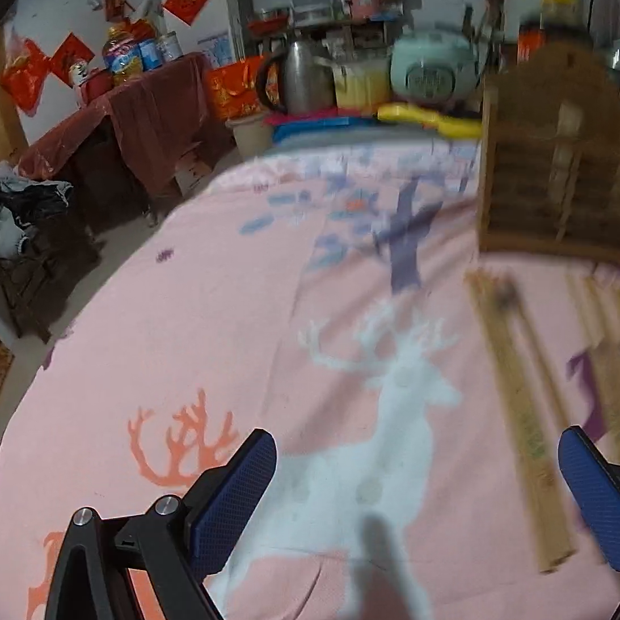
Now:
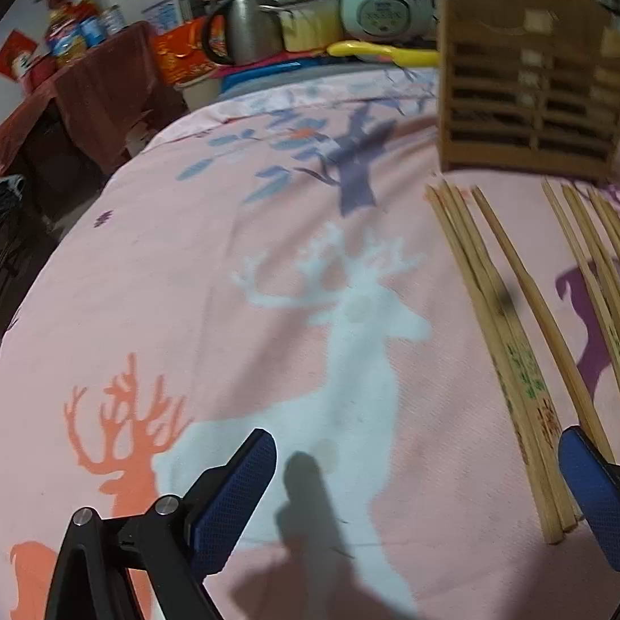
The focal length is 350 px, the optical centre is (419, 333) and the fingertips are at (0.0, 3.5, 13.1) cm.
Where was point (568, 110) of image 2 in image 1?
[592, 204]
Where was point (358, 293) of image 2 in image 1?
[405, 364]
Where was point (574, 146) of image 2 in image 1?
[595, 237]
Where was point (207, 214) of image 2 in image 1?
[270, 272]
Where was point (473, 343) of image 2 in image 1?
[493, 410]
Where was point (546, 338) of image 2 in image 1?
[554, 410]
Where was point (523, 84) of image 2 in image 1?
[553, 181]
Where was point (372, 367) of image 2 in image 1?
[413, 425]
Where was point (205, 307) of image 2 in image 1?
[272, 359]
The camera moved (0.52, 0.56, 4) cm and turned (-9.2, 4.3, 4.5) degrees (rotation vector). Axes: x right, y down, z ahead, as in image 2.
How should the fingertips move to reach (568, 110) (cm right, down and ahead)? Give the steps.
Same point in image 1: (592, 204)
Lens distortion: too large to triangulate
Depth by eye ≈ 19.7 cm
Right of the camera ≈ 10.7 cm
Down from the camera ≈ -16.1 cm
Offset = (right, down, depth) - fingertips = (10.7, -16.1, 19.7) - (0.0, 3.5, 13.1) = (10.7, -19.6, 6.6) cm
Would the fingertips close on that exact spot? no
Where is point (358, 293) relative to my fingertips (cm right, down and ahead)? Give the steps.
Same point in image 1: (405, 364)
Lens distortion: small
With the camera's turn undone = (405, 364) rotated by (9.2, -4.3, -4.5) degrees = (379, 310)
Parallax in x = 379 - 358 = 21 px
Pixels from centre = 379 - 419 = -40 px
Depth = (focal length × move right - pixels from centre × move ahead) / parallax = (350 × 0.52 - (-40) × 4) / 21 = (182 - (-160)) / 21 = 342 / 21 = 16.3 cm
Right of the camera = (x - centre x) × depth / focal length = (358 - 419) × 16.3 / 350 = -2.8 cm
Down from the camera = (y - centre y) × depth / focal length = (293 - 333) × 16.3 / 350 = -1.9 cm
Offset = (right, down, depth) - fingertips = (-2.8, -1.9, 16.3) - (0.0, 3.5, 13.1) = (-2.8, -5.4, 3.2) cm
Would the fingertips close on that exact spot? no
